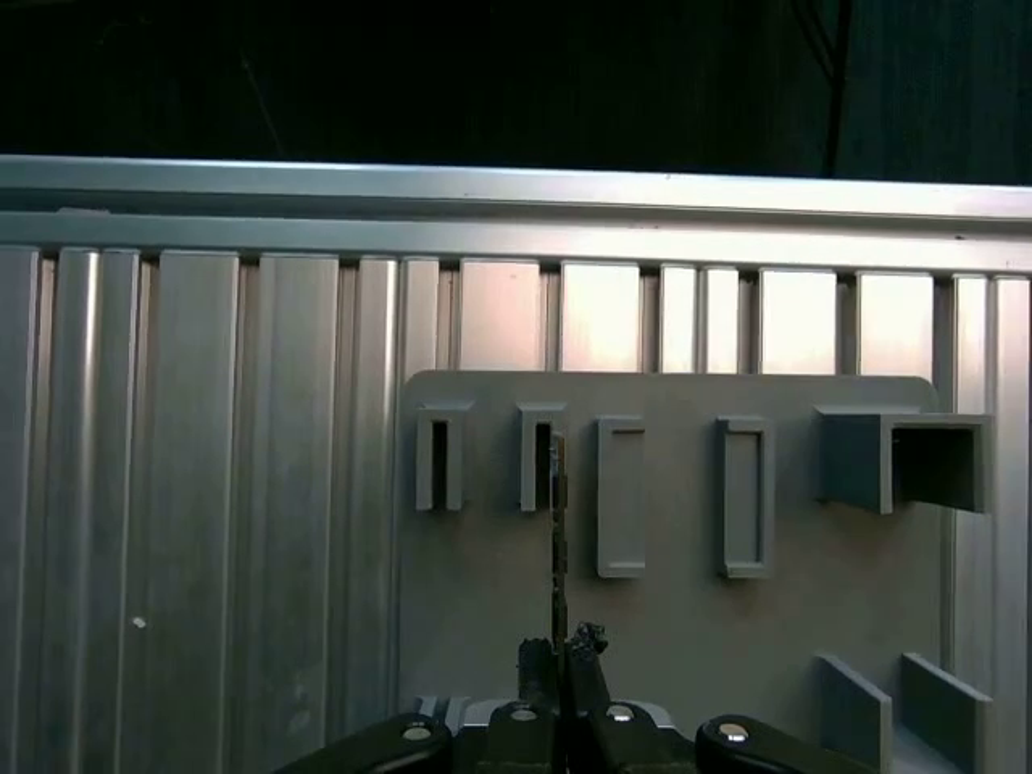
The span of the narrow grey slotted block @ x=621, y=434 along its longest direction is 59 mm.
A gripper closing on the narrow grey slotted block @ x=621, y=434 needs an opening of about 16 mm.
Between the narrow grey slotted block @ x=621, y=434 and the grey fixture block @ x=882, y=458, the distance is 87 mm.
